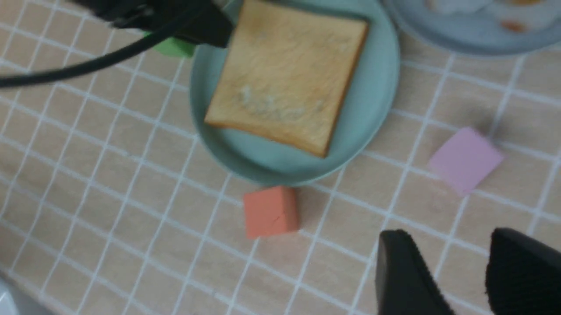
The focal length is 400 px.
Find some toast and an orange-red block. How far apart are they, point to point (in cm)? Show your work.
Toast: pixel (295, 46), depth ~ 34.2 cm
Orange-red block: pixel (269, 204), depth ~ 31.4 cm
Difference across the image ~ 13.5 cm
Depth difference = 34.2 - 31.4 = 2.8 cm
Total distance = sqrt(difference across the image**2 + depth difference**2) = sqrt(13.5**2 + 2.8**2) = 13.8 cm
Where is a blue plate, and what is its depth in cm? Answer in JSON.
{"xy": [268, 162], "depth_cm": 35.4}
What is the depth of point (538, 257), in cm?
9.1
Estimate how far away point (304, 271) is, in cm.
33.2
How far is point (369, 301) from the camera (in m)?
0.31
